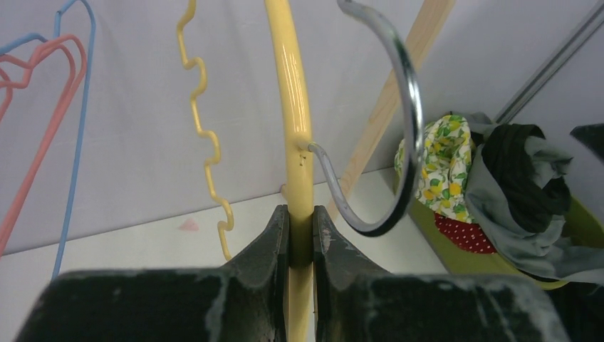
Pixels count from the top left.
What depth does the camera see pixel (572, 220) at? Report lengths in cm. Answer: 62.9 cm
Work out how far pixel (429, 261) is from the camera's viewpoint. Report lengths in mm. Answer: 667 mm
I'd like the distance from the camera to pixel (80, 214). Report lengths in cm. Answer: 51.9 cm
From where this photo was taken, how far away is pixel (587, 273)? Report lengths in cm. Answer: 49.8 cm
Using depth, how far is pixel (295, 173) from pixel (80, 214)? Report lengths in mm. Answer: 556 mm
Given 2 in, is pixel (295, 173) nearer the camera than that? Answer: no
